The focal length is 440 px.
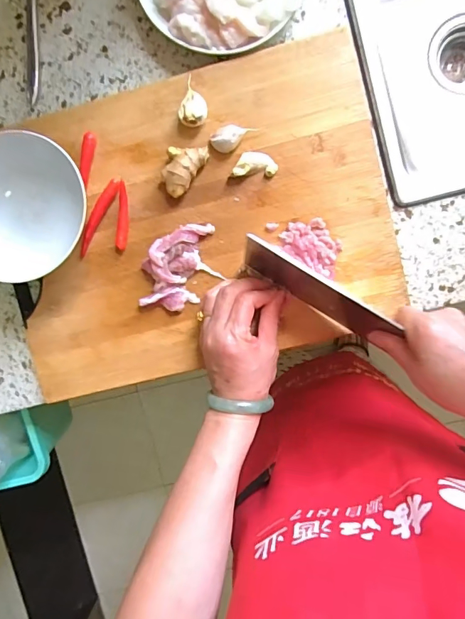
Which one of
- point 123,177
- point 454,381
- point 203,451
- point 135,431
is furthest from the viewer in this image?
point 135,431

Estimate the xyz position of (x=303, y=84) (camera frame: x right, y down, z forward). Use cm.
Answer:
(6.9, -22.0, 42.6)

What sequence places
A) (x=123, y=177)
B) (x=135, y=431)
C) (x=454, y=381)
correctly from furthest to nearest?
(x=135, y=431) > (x=123, y=177) > (x=454, y=381)

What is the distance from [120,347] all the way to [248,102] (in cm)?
28.0

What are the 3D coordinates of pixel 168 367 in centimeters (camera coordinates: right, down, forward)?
(-6.7, 6.1, 45.9)

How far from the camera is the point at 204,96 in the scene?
1.404 feet

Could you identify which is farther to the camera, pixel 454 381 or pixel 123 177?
pixel 123 177

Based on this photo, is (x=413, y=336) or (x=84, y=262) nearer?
(x=413, y=336)

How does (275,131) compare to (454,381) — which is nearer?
(454,381)

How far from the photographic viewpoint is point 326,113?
0.426m

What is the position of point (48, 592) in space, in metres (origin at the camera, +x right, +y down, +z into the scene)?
(-0.608, 0.938, 1.445)

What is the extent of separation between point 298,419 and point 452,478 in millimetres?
241

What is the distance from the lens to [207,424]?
41.0cm

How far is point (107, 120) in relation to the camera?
0.447 m

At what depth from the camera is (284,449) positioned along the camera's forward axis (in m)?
0.491

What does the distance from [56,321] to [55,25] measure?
1.026 feet

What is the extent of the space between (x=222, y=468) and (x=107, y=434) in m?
1.046

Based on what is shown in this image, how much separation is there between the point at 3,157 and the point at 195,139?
7.11 inches

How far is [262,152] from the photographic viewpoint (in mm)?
429

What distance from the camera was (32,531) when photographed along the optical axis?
4.759 feet

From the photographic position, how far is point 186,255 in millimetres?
441

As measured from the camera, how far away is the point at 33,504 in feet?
4.790

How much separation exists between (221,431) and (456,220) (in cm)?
31.7
